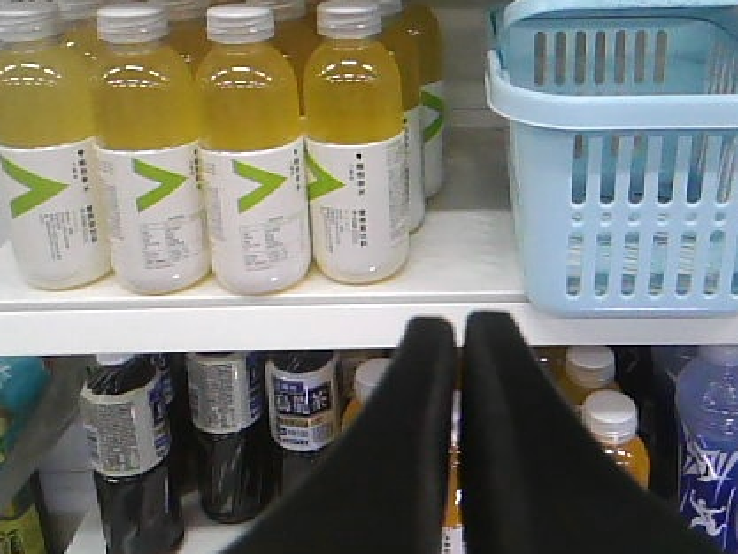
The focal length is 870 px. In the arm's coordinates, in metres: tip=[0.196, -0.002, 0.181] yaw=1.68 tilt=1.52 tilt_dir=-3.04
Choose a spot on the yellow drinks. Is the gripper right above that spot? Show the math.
Yellow drinks: pixel (252, 137)
Spot straight below the gripper: (457, 508)
Gap right in the image: about -0.116 m
Gap up in the image: about 0.396 m
Image right, in the arm's axes = (cos(yaw), sin(yaw)) = (cos(1.68), sin(1.68)) = (-0.109, 0.994)
Image up, in the arm's axes = (-sin(yaw), cos(yaw)) = (-0.994, -0.109)
Move = gap right * image right + gap up * image up = -0.116 * (-0.109, 0.994) + 0.396 * (-0.994, -0.109) = (-0.381, -0.158) m
Goal = tip + move = (0.196, -0.002) + (-0.381, -0.158) = (-0.185, -0.160) m
Length of the move = sqrt((-0.381)^2 + (-0.158)^2) = 0.412 m
Lined up (within 0.02 m)? 0.412 >= 0.02, so no
